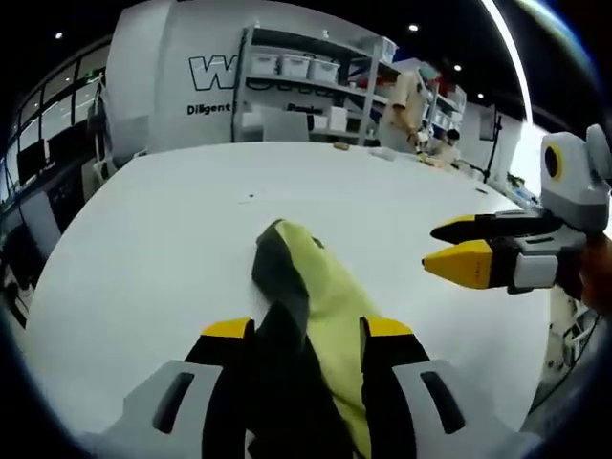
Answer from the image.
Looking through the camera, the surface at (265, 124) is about 62.7 inches away.
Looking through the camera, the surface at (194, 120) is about 72.0 inches away.
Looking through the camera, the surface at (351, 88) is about 79.5 inches away.
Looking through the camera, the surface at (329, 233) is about 12.3 inches away.
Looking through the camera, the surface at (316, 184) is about 19.0 inches away.
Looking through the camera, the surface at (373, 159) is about 33.9 inches away.
